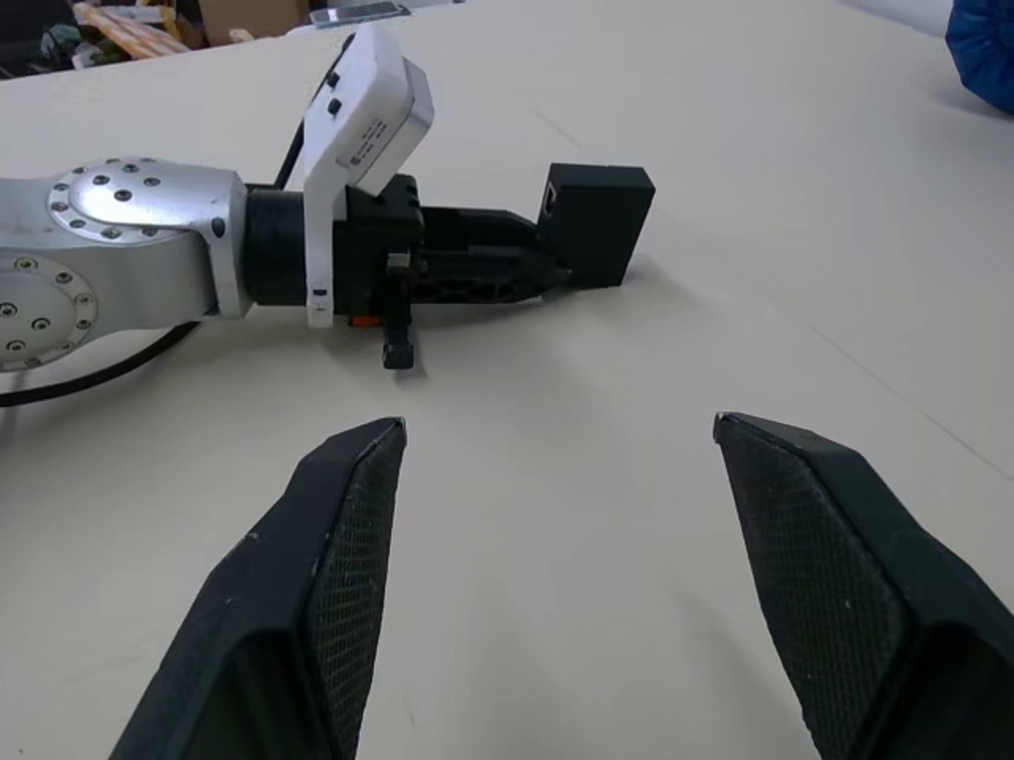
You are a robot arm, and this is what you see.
| true width of the box (cm) | 4.7 |
| the box observed depth (cm) | 28.1 |
